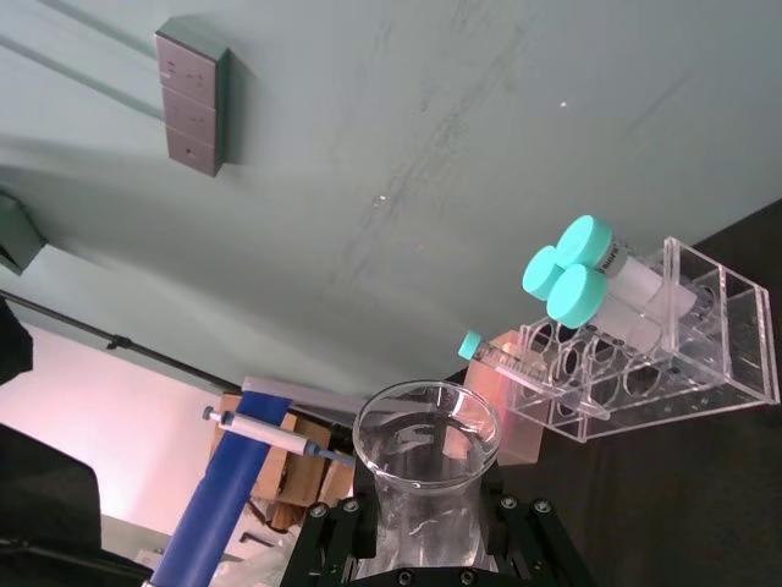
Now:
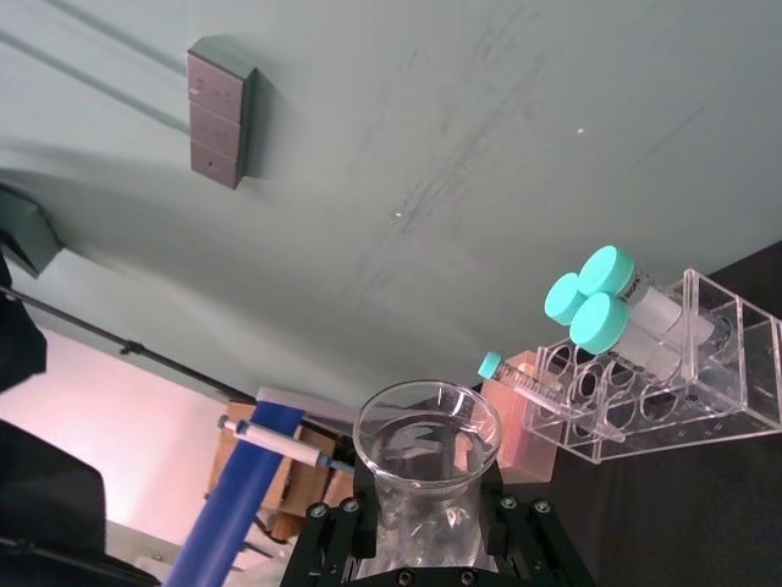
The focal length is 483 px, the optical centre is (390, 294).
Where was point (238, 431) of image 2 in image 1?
[224, 421]
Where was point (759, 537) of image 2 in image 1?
[743, 511]
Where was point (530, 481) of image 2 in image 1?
[517, 463]
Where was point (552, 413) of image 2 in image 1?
[535, 393]
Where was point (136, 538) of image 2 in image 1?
[138, 533]
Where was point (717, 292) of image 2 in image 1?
[700, 261]
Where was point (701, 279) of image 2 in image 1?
[683, 248]
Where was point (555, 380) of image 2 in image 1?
[538, 359]
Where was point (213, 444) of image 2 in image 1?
[208, 436]
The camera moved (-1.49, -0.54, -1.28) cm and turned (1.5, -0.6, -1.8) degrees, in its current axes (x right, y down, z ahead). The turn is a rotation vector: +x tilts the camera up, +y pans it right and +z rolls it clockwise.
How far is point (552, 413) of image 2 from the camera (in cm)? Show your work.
Same point in image 1: (535, 393)
Lens distortion: small
Corrected for the turn = (535, 393) rotated by (-1.5, 0.6, 1.8) degrees = (538, 411)
Disparity in x = 538 - 552 = -14 px
Pixels from centre = 538 - 390 = 148 px
Depth = (focal length * move right - pixels from centre * move ahead) / disparity = (483 * (-1.49) - 148 * (-1.28)) / (-14) = (-719.67 - (-189.44)) / (-14) = -530.23 / (-14) = 37.9 cm
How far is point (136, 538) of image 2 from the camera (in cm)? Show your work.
Same point in image 1: (138, 533)
Lens distortion: small
Corrected for the turn = (138, 533) rotated by (-1.5, 0.6, 1.8) degrees = (134, 540)
Disparity in x = 134 - 136 = -2 px, too small to triangulate
Depth by eye: about 215.0 cm
